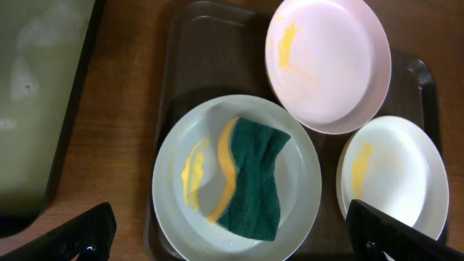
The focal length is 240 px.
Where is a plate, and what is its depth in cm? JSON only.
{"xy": [201, 241], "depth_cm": 24.1}
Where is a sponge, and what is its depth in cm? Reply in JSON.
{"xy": [245, 213], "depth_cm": 22.4}
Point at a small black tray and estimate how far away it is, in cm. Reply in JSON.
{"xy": [214, 68], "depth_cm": 27.8}
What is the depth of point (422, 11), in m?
0.42
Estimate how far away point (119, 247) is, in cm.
22.3
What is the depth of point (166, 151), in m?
0.24
